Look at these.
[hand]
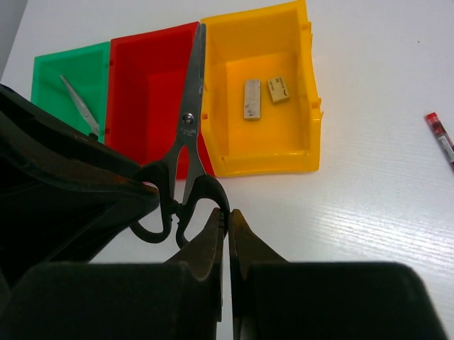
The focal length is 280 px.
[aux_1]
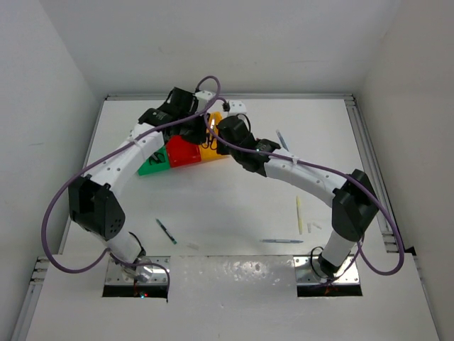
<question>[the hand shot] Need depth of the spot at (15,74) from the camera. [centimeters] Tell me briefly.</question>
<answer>Looks like 49 cm.</answer>
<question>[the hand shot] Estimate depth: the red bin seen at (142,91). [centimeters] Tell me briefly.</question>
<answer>Roughly 39 cm.</answer>
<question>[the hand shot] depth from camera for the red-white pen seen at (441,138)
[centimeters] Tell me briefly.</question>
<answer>Approximately 30 cm.</answer>
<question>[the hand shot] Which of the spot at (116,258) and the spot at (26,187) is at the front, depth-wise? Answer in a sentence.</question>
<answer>That would be the spot at (26,187).</answer>
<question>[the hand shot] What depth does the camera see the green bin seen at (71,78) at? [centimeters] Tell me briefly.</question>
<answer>39 cm.</answer>
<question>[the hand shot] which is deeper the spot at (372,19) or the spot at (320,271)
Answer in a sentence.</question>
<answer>The spot at (372,19) is more distant.</answer>
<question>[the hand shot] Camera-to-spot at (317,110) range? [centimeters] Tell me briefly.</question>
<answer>Maybe 26 cm.</answer>
